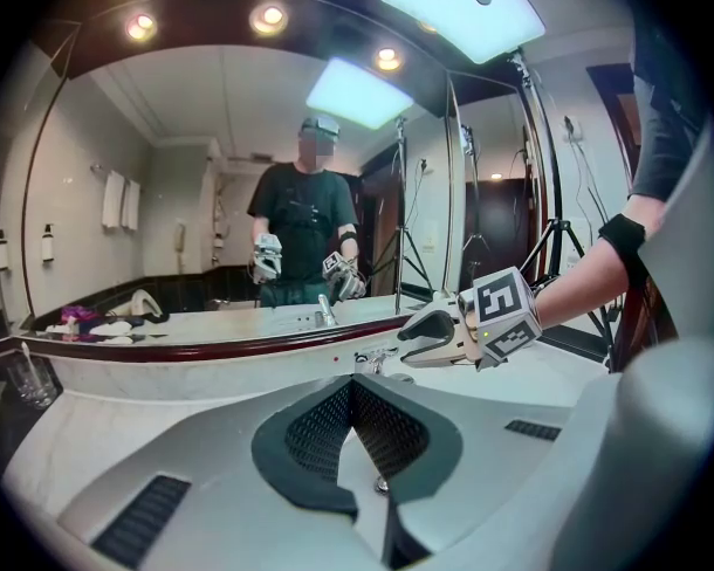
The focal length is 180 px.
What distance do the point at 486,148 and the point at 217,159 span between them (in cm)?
214.0

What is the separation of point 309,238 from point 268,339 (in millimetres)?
659

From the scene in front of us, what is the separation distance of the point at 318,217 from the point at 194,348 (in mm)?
774

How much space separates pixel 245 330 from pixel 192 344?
0.373m

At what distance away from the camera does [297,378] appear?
34.4cm

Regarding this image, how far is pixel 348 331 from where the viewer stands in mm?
385

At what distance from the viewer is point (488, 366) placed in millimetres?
193

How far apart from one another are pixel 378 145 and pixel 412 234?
103.7 centimetres

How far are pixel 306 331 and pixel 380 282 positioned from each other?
3.824 feet

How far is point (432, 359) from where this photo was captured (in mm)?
230

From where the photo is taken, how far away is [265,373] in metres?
0.307

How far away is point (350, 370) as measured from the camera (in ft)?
1.350

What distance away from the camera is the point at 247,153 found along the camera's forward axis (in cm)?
138.9

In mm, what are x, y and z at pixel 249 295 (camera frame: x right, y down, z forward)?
(-1292, 121, 1928)

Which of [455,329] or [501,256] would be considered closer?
[455,329]

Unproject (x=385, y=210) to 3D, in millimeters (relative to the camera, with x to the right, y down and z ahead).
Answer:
(285, -744, 1652)

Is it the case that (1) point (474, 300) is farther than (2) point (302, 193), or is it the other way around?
(2) point (302, 193)

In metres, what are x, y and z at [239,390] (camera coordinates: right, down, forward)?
(-0.236, 0.213, 0.284)

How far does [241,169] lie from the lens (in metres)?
1.528

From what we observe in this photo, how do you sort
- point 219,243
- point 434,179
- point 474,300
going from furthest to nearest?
point 219,243 > point 434,179 > point 474,300

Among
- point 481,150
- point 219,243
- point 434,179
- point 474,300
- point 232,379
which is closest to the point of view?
point 474,300

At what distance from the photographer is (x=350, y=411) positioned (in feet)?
0.314

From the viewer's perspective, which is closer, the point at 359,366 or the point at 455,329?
the point at 455,329
